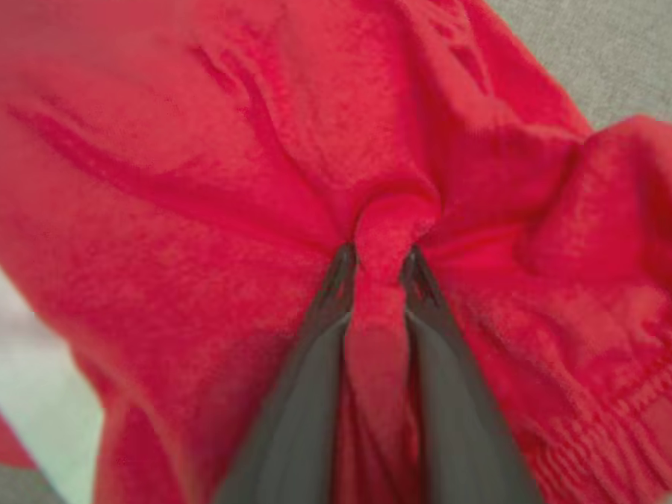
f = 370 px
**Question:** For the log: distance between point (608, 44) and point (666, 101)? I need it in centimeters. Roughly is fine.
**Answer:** 3

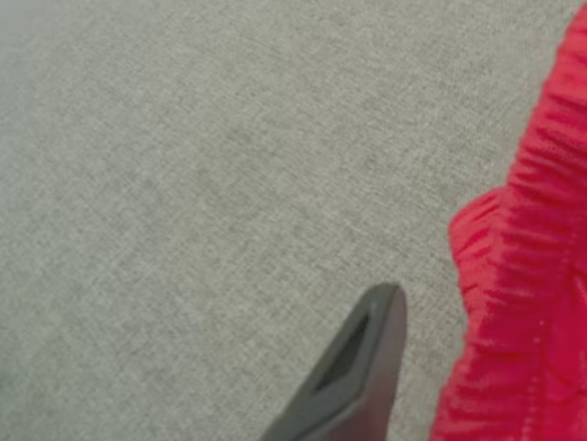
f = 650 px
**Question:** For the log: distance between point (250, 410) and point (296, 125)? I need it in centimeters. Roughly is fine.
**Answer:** 9

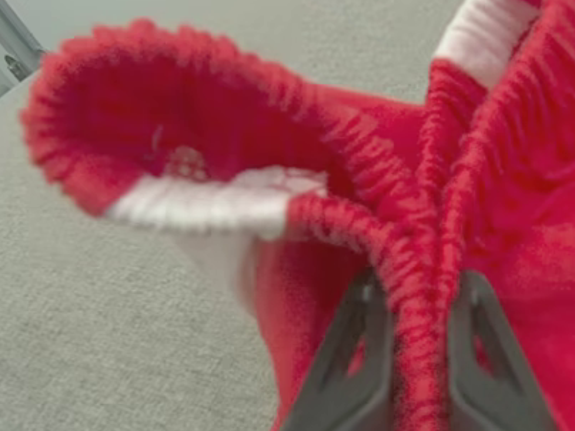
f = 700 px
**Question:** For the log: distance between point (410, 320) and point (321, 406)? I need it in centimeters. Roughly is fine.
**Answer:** 2

